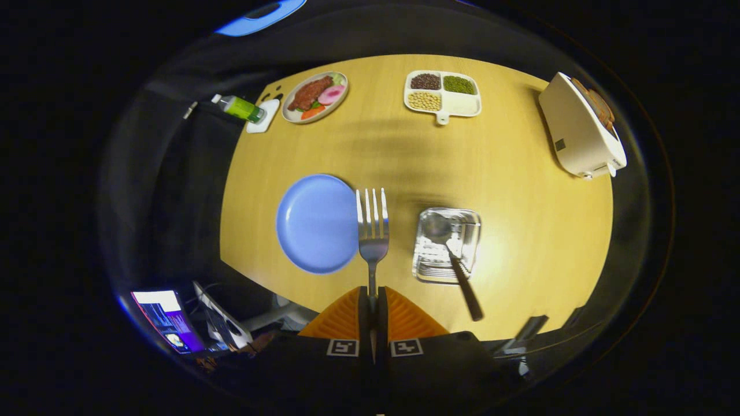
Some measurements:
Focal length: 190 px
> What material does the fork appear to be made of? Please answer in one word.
Metal
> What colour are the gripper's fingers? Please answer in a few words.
Orange
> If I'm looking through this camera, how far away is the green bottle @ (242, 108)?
36.2 centimetres
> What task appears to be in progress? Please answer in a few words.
Moving a fork with a gripper
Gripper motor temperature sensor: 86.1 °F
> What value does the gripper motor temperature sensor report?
The gripper motor temperature sensor reports 86.1 °F.
